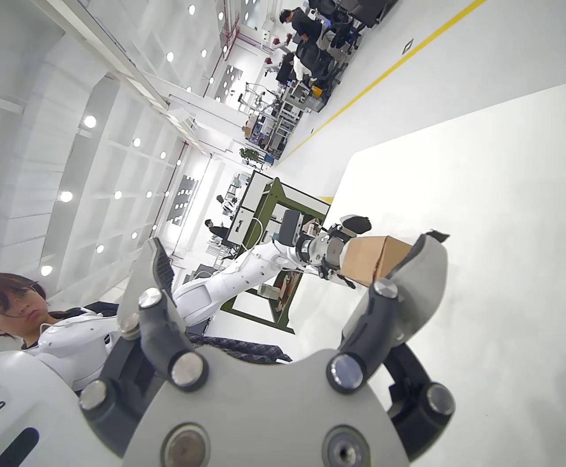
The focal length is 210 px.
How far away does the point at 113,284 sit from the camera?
4681 mm

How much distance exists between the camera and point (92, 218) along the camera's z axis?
3907mm

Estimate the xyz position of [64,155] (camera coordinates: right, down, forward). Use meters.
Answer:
(-3.590, -1.110, 3.211)

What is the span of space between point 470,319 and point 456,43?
1642 mm

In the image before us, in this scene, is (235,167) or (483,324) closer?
(483,324)

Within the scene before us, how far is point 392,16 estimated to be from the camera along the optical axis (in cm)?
195.1

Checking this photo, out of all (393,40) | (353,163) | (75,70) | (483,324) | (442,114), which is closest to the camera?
(483,324)

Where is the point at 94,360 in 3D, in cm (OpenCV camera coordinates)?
(-38.7, 28.8, 39.9)

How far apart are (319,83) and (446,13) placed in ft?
5.888

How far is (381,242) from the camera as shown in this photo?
305 mm

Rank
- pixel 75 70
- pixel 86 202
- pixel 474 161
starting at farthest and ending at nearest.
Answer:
pixel 86 202, pixel 75 70, pixel 474 161

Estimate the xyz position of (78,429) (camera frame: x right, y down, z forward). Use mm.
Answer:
(-271, 278, 235)

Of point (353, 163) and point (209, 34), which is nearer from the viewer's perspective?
point (353, 163)

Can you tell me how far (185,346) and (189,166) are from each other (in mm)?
5974

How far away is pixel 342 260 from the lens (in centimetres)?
38.3

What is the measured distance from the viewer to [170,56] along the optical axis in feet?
14.176

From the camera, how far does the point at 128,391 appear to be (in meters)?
0.060

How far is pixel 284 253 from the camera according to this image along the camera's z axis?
497 mm

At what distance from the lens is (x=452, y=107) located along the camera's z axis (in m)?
1.006

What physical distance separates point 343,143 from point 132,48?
4.225m

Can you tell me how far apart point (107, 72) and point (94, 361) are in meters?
5.119

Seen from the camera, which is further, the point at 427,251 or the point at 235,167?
the point at 235,167

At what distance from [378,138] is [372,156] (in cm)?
115.7
